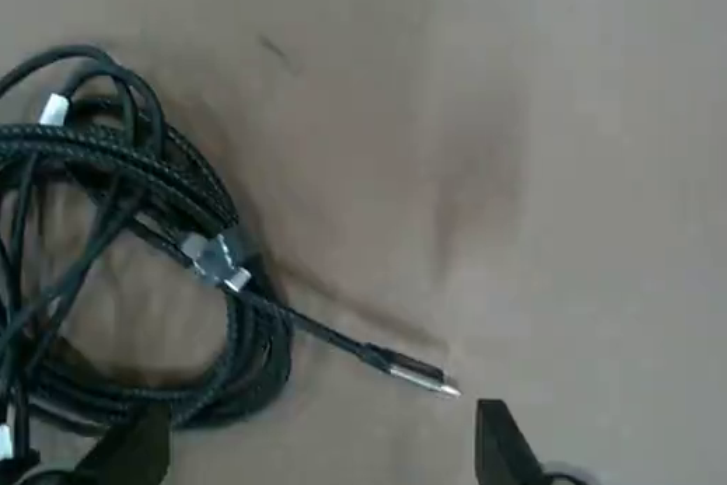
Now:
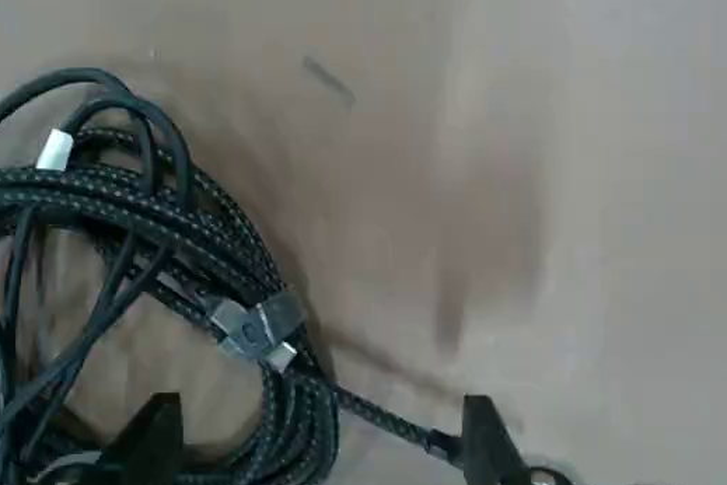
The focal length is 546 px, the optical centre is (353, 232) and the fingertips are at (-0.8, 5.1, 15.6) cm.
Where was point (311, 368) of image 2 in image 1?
[266, 291]
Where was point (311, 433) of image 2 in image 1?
[269, 351]
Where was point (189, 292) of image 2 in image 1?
[163, 229]
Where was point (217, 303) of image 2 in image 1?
[186, 237]
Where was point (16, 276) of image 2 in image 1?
[21, 215]
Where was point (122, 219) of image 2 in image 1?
[106, 164]
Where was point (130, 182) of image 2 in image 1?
[115, 137]
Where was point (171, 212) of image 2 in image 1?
[147, 159]
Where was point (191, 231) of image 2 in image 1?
[163, 175]
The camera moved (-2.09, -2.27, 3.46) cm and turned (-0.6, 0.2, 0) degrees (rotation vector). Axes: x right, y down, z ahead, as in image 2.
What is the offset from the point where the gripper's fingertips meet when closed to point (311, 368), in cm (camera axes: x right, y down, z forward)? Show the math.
Same point in image 1: (266, 291)
Lens distortion: small
Corrected for the turn = (266, 291) rotated by (0.6, -0.2, 0) degrees = (264, 285)
Parallax in y = 285 - 368 = -83 px
Pixels from centre = 285 - 232 = 53 px
Depth = (focal length * move down - pixels from centre * move ahead) / parallax = (546 * (-2.27) - 53 * 3.46) / (-83) = (-1239.42 - 183.38) / (-83) = -1422.8 / (-83) = 17.1 cm
Right of the camera = (x - centre x) * depth / focal length = (311 - 353) * 17.1 / 546 = -1.3 cm
Down from the camera = (y - centre y) * depth / focal length = (368 - 232) * 17.1 / 546 = 4.3 cm
From the fingertips = (right, down, depth) - fingertips = (-1.3, 4.3, 17.1) - (-0.8, 5.1, 15.6) = (-0.5, -0.8, 1.5) cm
Between the fingers? no
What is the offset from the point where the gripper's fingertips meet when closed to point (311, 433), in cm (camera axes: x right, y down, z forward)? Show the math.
Same point in image 1: (269, 351)
Lens distortion: small
Corrected for the turn = (269, 351) rotated by (0.6, -0.2, 0) degrees = (267, 345)
Parallax in y = 345 - 433 = -88 px
Pixels from centre = 345 - 232 = 113 px
Depth = (focal length * move down - pixels from centre * move ahead) / parallax = (546 * (-2.27) - 113 * 3.46) / (-88) = (-1239.42 - 390.98) / (-88) = -1630.4 / (-88) = 18.5 cm
Right of the camera = (x - centre x) * depth / focal length = (311 - 353) * 18.5 / 546 = -1.4 cm
Down from the camera = (y - centre y) * depth / focal length = (433 - 232) * 18.5 / 546 = 6.8 cm
From the fingertips = (right, down, depth) - fingertips = (-1.4, 6.8, 18.5) - (-0.8, 5.1, 15.6) = (-0.6, 1.7, 2.9) cm
Between the fingers? no
